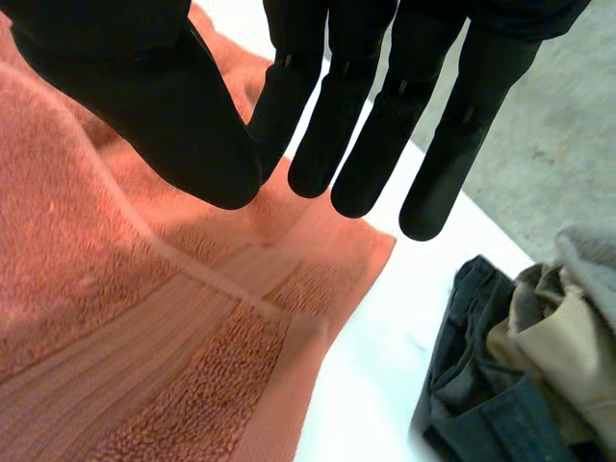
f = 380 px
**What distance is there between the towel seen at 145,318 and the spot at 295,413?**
3.0 in

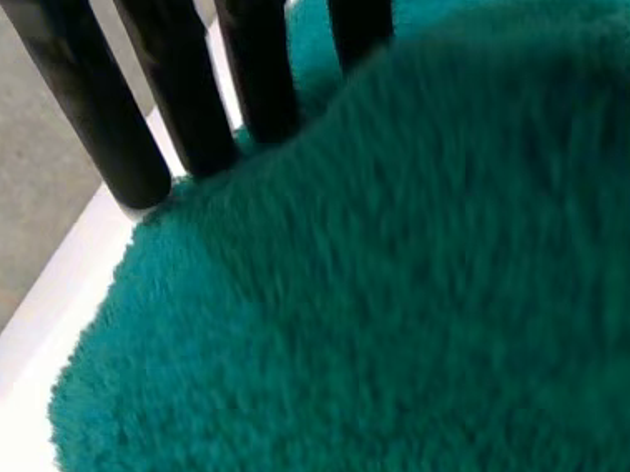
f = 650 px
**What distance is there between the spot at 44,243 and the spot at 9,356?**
4.5 in

